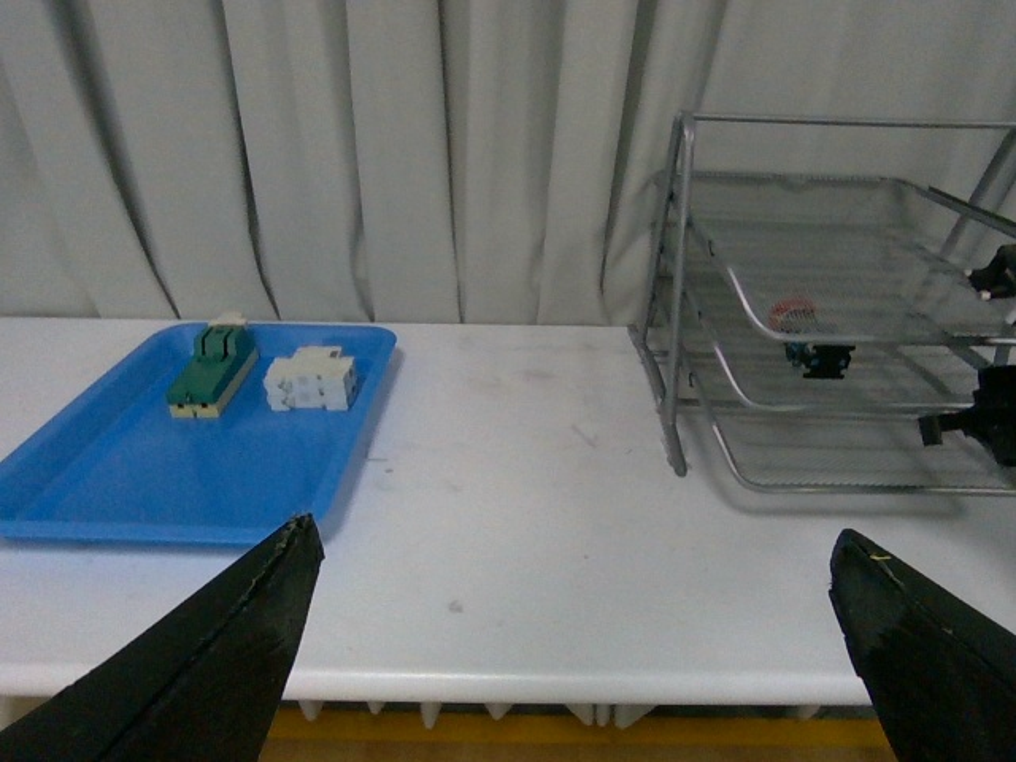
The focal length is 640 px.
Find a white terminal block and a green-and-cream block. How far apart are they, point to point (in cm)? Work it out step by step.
White terminal block: at (310, 383), depth ≈ 59.2 cm
Green-and-cream block: at (211, 373), depth ≈ 60.5 cm
Difference in the image plane ≈ 9.9 cm
Depth difference = 60.5 − 59.2 = 1.3 cm
Distance = √(difference in the image plane² + depth difference²) = √(9.9² + 1.3²) = 10.0 cm
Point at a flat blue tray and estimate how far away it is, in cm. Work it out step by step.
Location: (145, 478)
Edge pixels: (38, 430), (363, 439)
Apparent size = √((363 − 38)² + (439 − 430)²) = 325 px
Actual size ≈ 27.3 cm
Depth = focal length × actual size / apparent size = 640 × 27.3 / 325 = 53.8 cm
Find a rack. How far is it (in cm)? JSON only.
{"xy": [826, 238], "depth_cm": 68.5}
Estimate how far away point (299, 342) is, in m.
0.695
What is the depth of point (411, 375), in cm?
67.1
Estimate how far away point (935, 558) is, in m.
0.458
